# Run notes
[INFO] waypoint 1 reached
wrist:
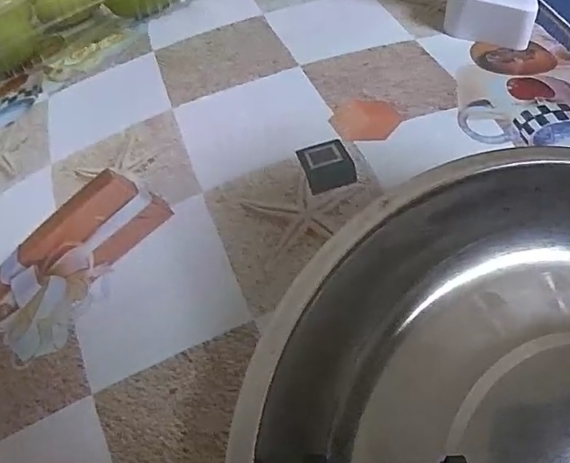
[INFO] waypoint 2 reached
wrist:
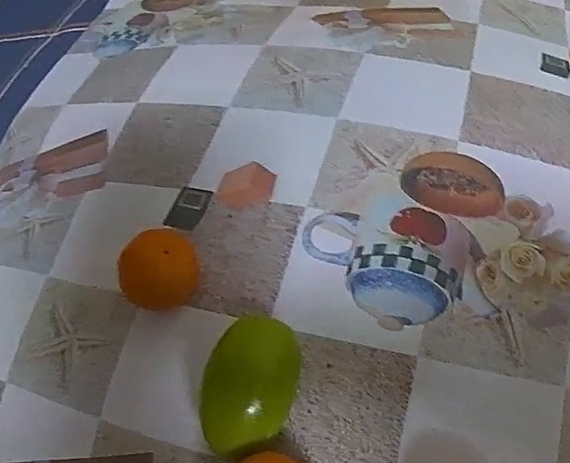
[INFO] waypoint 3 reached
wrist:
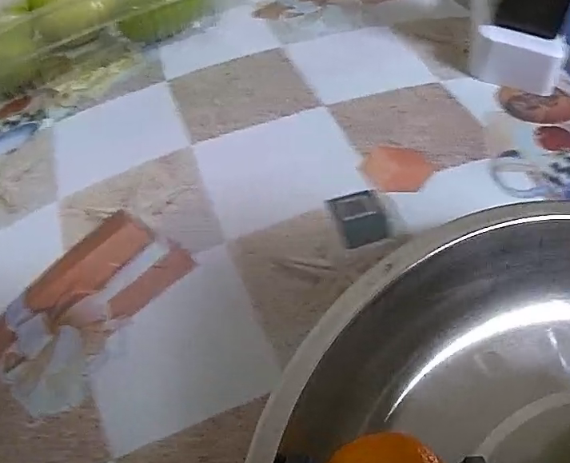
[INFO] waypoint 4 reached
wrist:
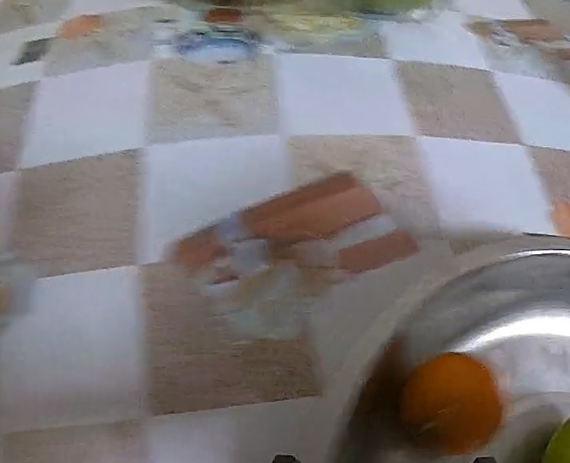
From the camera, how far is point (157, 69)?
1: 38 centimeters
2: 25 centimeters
2: 25 centimeters

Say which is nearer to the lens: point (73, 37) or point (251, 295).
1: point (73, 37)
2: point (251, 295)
2: point (251, 295)

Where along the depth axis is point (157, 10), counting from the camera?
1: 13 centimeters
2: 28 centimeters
2: 28 centimeters

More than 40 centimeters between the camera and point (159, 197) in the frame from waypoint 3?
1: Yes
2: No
2: No

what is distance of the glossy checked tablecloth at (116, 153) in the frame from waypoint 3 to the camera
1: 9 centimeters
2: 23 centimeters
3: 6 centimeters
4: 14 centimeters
2: 23 centimeters

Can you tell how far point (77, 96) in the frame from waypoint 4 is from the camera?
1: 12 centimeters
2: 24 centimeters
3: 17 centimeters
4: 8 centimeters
2: 24 centimeters

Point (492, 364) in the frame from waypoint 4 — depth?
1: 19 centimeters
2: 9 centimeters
1: 19 centimeters

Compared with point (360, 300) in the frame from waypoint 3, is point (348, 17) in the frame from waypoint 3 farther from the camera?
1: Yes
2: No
1: Yes

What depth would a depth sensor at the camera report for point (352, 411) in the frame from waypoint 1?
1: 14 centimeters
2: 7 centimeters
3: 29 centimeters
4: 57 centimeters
1: 14 centimeters

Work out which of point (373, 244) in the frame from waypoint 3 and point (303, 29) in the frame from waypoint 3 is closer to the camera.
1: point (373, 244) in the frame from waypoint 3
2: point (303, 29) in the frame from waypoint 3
1: point (373, 244) in the frame from waypoint 3

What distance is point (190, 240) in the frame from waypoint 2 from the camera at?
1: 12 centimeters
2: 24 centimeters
2: 24 centimeters

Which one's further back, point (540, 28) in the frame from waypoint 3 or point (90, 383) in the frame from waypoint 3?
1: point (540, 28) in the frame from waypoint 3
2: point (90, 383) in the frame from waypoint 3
1: point (540, 28) in the frame from waypoint 3

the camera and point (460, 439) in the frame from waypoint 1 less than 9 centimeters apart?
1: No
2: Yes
1: No

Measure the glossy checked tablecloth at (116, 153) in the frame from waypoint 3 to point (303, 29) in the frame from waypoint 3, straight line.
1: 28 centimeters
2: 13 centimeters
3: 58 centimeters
2: 13 centimeters

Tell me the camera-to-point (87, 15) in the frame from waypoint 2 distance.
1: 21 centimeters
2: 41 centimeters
2: 41 centimeters

